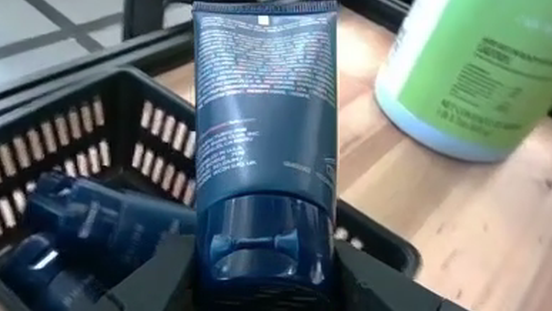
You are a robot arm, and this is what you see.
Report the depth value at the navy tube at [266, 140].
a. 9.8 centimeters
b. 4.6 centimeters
a. 9.8 centimeters
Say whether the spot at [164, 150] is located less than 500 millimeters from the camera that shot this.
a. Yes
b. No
a. Yes
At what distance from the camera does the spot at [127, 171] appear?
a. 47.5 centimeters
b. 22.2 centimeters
b. 22.2 centimeters
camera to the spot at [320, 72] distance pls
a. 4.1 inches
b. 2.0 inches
a. 4.1 inches
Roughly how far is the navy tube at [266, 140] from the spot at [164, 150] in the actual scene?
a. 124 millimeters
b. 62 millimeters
a. 124 millimeters
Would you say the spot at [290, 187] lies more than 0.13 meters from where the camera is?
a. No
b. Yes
a. No
